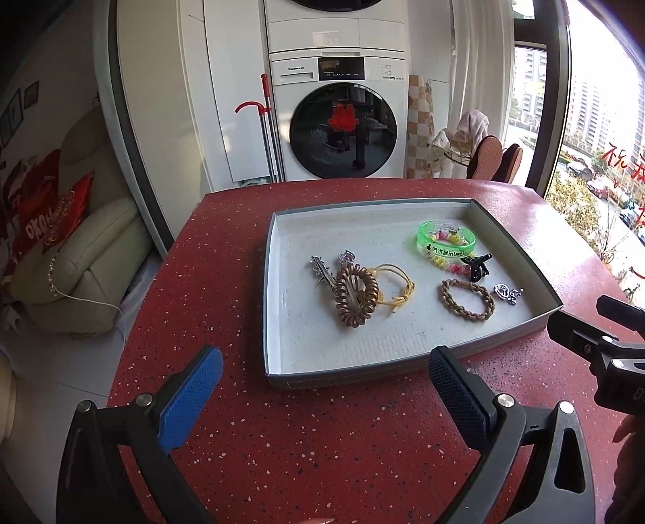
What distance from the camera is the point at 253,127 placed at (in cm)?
94.6

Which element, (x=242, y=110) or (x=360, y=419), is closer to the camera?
(x=360, y=419)

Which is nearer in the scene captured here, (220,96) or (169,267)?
(169,267)

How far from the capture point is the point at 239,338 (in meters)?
0.217

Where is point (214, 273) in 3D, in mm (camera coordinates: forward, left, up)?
(282, 135, 2)

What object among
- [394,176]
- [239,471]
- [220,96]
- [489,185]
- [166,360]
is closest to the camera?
[239,471]

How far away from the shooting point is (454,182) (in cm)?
43.0

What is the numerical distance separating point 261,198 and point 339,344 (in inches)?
12.03

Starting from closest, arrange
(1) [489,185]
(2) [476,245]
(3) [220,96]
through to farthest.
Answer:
(2) [476,245] < (1) [489,185] < (3) [220,96]

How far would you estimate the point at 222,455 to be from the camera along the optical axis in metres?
0.140

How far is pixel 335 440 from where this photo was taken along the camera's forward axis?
0.492 ft

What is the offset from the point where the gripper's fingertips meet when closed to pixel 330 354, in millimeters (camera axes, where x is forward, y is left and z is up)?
(68, -4, -31)

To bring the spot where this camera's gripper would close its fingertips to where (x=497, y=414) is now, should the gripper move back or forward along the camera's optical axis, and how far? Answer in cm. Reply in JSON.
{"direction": "back", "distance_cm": 7.2}

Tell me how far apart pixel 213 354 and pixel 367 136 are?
115.6 centimetres

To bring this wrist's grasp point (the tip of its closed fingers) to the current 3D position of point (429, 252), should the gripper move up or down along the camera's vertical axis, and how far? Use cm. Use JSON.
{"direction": "up", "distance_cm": 6.1}

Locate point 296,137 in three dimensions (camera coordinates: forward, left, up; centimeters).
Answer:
(99.1, 13.1, 62.1)

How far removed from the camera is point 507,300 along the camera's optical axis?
217mm

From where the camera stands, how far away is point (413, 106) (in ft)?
3.144

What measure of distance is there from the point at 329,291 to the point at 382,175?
110.7 centimetres

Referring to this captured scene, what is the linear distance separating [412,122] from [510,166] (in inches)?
22.12

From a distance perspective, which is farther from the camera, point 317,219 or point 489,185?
point 489,185

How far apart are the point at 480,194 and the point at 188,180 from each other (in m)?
0.931

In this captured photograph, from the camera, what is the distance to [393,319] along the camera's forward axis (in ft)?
0.713

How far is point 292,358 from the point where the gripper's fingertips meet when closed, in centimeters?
8.0

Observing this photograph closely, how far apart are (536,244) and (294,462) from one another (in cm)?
42.8

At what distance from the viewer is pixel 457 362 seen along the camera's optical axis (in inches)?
3.48

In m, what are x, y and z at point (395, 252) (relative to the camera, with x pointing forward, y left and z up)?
(0.280, -0.081, 0.027)
